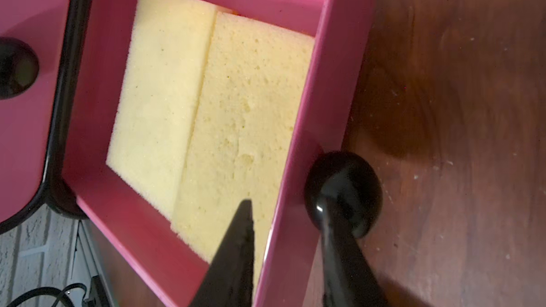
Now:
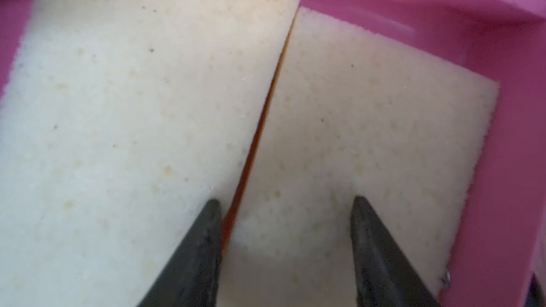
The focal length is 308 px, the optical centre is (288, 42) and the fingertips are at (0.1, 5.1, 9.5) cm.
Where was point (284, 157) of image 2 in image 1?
[211, 99]
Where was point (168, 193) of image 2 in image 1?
[167, 119]
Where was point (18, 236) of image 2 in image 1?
[127, 133]
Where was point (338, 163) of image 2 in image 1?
[236, 102]
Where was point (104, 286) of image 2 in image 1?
[149, 161]
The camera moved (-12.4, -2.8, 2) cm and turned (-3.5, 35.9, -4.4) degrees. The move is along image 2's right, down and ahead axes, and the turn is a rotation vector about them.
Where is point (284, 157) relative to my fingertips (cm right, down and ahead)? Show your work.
In image 1: (211, 99)
Lens distortion: small
Without the rotation = (211, 99) rotated by (3.5, -35.9, 4.4) degrees = (-82, 84)
Shift in x = -82 - 284 = -366 px
Pixels from centre = -82 - 288 = -370 px
Depth = (focal length × move right - pixels from centre × move ahead) / shift = (308 × (-12.4) - (-370) × 2) / (-366) = (-3819.2 - (-740)) / (-366) = -3079.2 / (-366) = 8.4 cm
Right of the camera ≈ -0.1 cm
Down from the camera ≈ 2.9 cm
Offset = (right, down, depth) - fingertips = (-0.1, 2.9, 8.4) - (0.1, 5.1, 9.5) = (-0.2, -2.2, -1.1) cm
Between the fingers? no
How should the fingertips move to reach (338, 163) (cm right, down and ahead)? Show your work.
In image 1: (236, 102)
Lens distortion: small
Without the rotation = (236, 102) rotated by (3.5, -35.9, 4.4) degrees = (-29, 87)
Shift in x = -29 - 338 = -367 px
Pixels from centre = -29 - 288 = -317 px
Depth = (focal length × move right - pixels from centre × move ahead) / shift = (308 × (-12.4) - (-317) × 2) / (-367) = (-3819.2 - (-634)) / (-367) = -3185.2 / (-367) = 8.7 cm
Right of the camera ≈ 1.4 cm
Down from the camera ≈ 3.2 cm
Offset = (right, down, depth) - fingertips = (1.4, 3.2, 8.7) - (0.1, 5.1, 9.5) = (1.3, -1.9, -0.8) cm
Between the fingers? no
